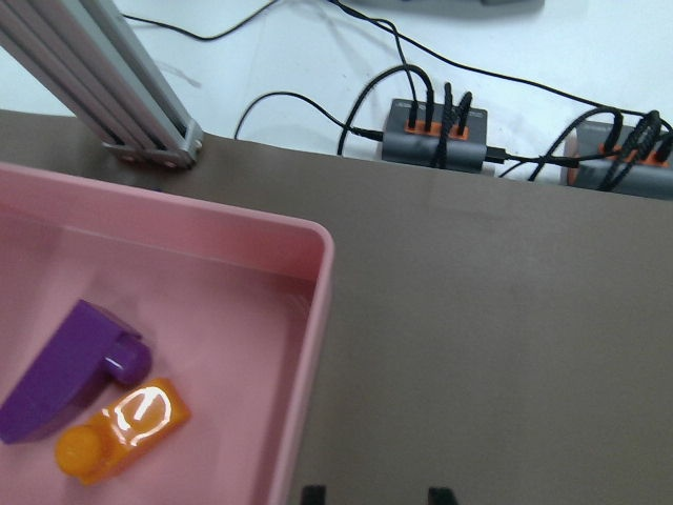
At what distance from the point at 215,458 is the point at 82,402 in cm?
10.0

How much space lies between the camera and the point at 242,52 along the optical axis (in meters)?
0.534

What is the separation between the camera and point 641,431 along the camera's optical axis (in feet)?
0.989

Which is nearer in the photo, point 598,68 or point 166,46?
point 598,68

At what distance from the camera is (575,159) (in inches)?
16.83

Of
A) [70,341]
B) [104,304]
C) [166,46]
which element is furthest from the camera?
[166,46]

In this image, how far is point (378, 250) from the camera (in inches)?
13.62

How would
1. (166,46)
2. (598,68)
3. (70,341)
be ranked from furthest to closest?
1. (166,46)
2. (598,68)
3. (70,341)

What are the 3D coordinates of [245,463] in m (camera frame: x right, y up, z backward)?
(-0.059, -0.136, -0.312)

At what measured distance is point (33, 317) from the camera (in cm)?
35.1

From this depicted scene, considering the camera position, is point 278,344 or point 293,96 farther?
point 293,96

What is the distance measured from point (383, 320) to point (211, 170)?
0.171m

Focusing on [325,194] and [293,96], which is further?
[293,96]

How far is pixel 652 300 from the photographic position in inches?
12.72

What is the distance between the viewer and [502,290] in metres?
0.332

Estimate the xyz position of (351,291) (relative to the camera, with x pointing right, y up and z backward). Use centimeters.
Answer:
(1.0, -2.9, -33.9)

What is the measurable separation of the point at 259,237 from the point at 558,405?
0.709 ft

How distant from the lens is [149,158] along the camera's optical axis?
36.4cm

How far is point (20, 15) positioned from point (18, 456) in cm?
27.5

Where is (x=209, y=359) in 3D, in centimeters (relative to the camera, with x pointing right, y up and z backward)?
(-8.7, -7.4, -33.2)

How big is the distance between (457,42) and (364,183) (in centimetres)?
25.4

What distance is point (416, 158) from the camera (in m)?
0.450

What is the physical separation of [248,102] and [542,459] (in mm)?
419
